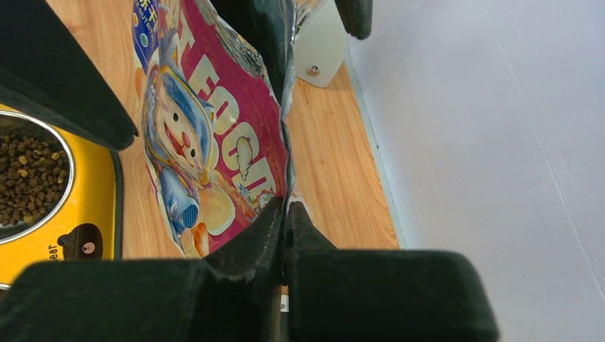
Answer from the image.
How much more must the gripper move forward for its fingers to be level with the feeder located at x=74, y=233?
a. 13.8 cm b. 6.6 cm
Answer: b. 6.6 cm
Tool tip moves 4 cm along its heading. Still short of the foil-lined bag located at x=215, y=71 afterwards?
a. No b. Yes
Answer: b. Yes
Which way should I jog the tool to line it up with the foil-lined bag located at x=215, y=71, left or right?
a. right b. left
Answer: b. left
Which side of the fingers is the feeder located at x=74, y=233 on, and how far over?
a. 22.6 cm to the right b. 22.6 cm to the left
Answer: b. 22.6 cm to the left
